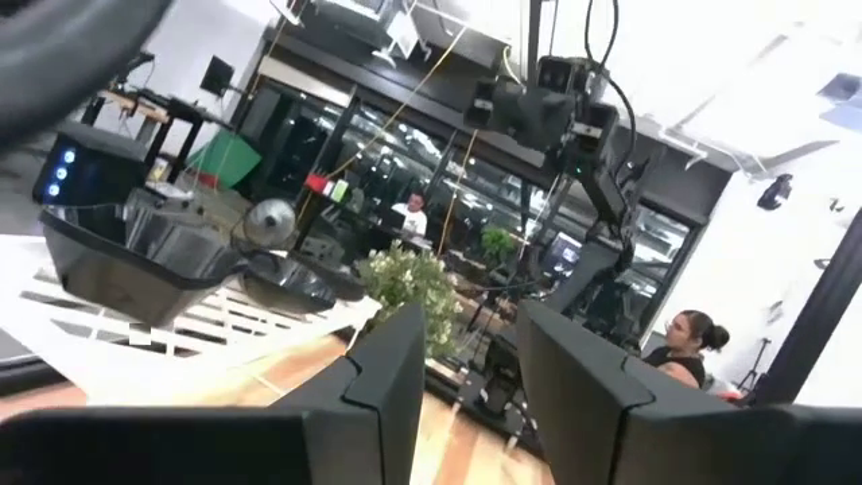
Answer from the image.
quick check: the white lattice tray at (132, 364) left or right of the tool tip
left
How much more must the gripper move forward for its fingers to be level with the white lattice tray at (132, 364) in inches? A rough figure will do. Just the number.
3
